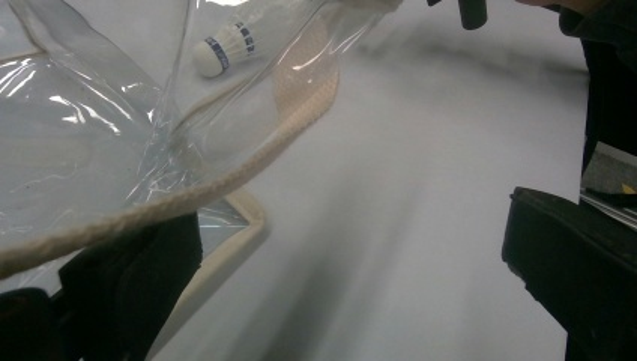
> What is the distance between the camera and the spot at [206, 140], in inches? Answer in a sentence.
The spot at [206, 140] appears at a camera distance of 8 inches.
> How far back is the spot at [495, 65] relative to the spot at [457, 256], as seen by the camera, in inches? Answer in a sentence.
The camera's distance to the spot at [495, 65] is greater than its distance to the spot at [457, 256] by 6 inches.
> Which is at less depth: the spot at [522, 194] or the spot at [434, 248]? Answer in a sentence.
Of the spot at [522, 194] and the spot at [434, 248], the one in front from the camera's view is the spot at [522, 194].
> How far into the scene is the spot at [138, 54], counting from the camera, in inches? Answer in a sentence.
The camera sees the spot at [138, 54] at a depth of 10 inches.
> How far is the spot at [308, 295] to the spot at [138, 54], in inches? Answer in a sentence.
Measured point to point, the spot at [308, 295] and the spot at [138, 54] are 9 inches apart.
